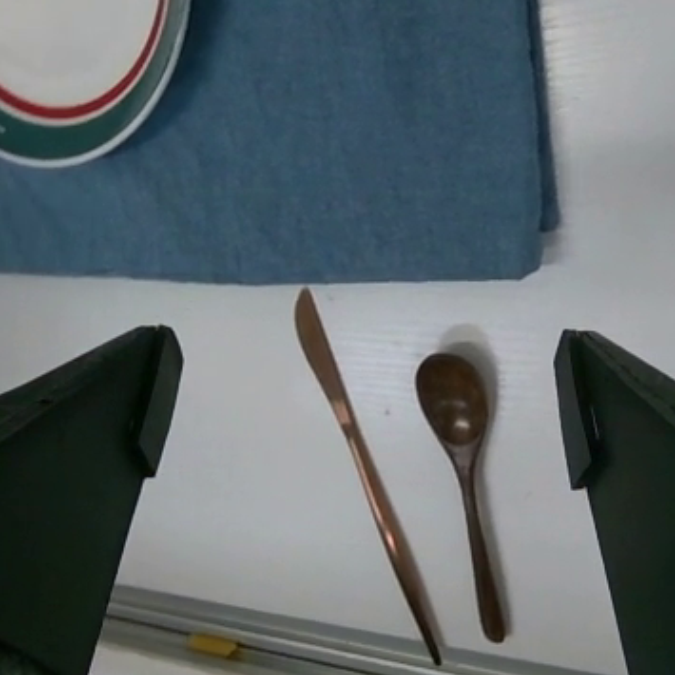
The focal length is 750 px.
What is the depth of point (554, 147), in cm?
29.8
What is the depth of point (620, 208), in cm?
29.4
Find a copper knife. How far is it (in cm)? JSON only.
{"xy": [314, 345], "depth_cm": 36.9}
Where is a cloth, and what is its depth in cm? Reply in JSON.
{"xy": [345, 130], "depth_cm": 32.4}
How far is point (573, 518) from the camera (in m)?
0.34
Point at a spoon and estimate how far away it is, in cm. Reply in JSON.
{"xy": [449, 388], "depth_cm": 33.0}
